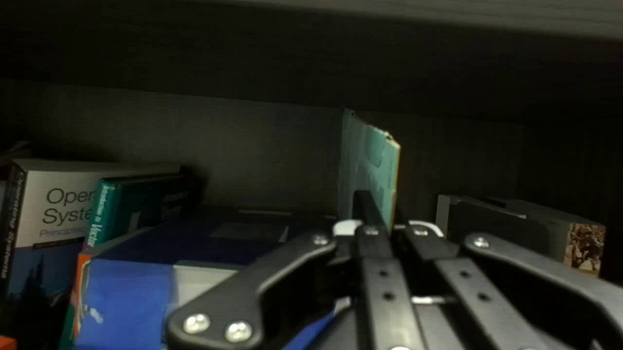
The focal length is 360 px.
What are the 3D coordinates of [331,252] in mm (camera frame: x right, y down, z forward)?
(6, 25, 116)

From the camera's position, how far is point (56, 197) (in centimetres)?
32.5

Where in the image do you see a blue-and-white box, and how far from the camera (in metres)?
[126,296], 0.264 metres

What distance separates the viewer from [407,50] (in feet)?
0.645

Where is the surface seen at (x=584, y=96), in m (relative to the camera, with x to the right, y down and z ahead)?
(0.211, -0.061, 0.277)

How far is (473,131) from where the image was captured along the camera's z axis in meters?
0.523

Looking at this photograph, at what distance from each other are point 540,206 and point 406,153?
0.180 meters

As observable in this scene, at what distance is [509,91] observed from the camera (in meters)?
0.286

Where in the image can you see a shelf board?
(311, 58)

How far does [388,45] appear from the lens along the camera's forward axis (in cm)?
19.1

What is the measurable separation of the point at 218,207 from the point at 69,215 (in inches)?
7.95

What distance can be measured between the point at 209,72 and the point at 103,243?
182mm

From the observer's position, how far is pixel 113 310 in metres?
0.262

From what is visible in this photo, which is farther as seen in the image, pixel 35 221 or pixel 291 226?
pixel 291 226

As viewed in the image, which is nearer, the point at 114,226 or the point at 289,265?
the point at 289,265

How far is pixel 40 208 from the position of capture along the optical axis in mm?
317

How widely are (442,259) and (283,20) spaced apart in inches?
4.88

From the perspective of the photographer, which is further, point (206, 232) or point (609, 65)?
point (206, 232)

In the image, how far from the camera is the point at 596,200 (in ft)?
1.229
